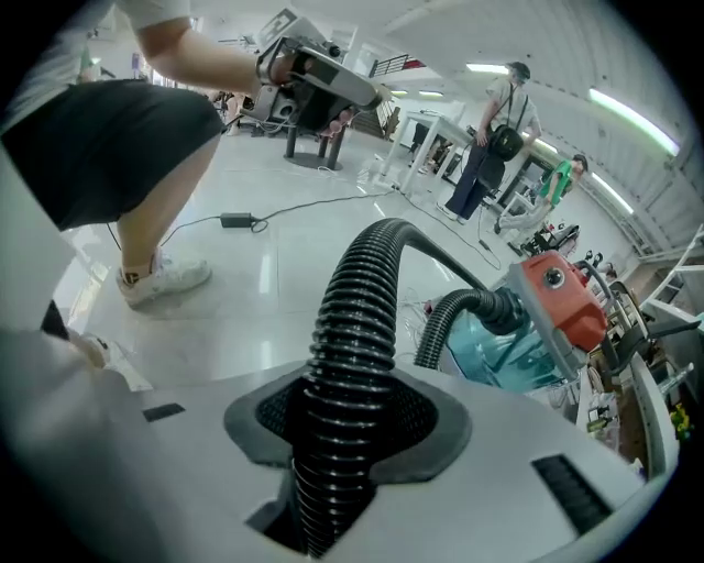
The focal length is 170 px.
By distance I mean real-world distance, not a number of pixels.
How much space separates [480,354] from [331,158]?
1608 mm

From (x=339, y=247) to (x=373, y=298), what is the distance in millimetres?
576

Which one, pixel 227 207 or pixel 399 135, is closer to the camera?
pixel 227 207

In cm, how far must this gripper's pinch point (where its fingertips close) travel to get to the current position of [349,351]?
4.0

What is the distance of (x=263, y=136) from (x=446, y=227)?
8.736ft

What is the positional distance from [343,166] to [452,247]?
1270 mm

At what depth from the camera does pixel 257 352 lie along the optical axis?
334 millimetres

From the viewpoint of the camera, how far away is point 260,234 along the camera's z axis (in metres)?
0.567

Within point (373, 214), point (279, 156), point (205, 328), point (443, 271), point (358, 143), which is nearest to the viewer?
point (205, 328)

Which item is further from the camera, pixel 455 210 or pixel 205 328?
pixel 455 210

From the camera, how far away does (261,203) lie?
69.6 centimetres

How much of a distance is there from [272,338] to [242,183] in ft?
2.994

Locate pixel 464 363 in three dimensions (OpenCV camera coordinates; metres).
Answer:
(0.287, 0.213, 0.330)

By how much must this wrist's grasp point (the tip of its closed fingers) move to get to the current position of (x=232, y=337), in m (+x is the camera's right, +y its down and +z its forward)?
(-0.262, 0.090, 0.228)

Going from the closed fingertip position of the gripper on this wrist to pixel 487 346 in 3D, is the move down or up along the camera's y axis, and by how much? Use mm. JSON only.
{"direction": "down", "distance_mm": 108}

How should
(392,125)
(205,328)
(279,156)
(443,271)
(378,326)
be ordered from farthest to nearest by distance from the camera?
1. (392,125)
2. (279,156)
3. (443,271)
4. (205,328)
5. (378,326)

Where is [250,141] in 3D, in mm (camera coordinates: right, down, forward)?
(-1199, -1673, 1546)

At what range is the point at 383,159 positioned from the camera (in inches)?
98.49

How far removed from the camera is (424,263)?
30.15 inches

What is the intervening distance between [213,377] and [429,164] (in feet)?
21.363

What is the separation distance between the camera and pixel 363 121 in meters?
4.781

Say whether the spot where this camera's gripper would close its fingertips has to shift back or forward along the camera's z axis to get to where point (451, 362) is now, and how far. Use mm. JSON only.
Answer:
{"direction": "forward", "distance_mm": 247}

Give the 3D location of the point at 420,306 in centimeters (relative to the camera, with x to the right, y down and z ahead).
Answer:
(26.4, 10.8, 56.5)

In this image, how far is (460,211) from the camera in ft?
4.567

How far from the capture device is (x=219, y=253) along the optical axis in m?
0.463

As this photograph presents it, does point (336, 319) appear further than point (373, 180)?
No

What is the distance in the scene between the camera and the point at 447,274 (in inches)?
30.54
